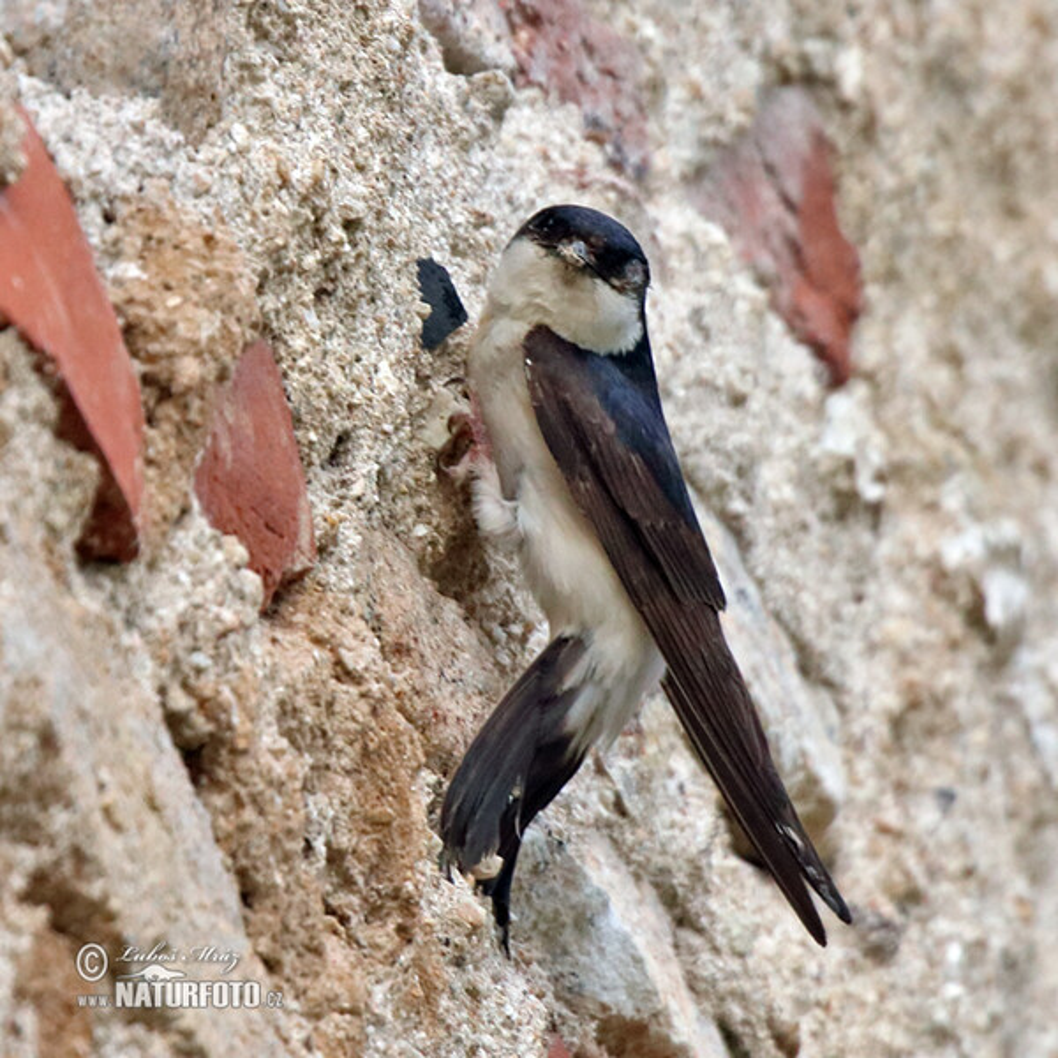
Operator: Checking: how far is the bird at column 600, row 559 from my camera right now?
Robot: 46.1 centimetres
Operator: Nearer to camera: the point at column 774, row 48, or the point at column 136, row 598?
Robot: The point at column 136, row 598
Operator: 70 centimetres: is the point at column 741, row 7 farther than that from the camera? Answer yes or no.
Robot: No
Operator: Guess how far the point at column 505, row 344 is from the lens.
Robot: 46.1 centimetres
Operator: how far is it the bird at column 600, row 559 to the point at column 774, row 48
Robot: 10.8 centimetres
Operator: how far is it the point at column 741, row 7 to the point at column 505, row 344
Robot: 8.7 centimetres
